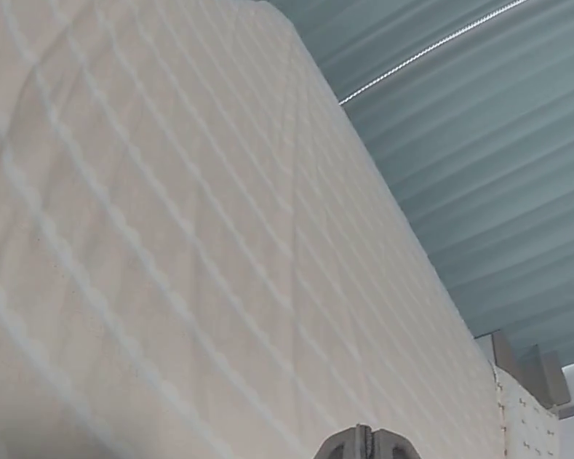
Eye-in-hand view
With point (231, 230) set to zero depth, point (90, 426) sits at -25 centimetres.
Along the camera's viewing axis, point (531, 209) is 137 centimetres out.
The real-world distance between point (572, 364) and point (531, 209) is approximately 91 centimetres.
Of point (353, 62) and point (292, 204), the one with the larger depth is point (353, 62).
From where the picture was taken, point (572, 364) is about 151 centimetres away.
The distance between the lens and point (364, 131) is 154 centimetres.
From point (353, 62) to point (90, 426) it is 149 centimetres.
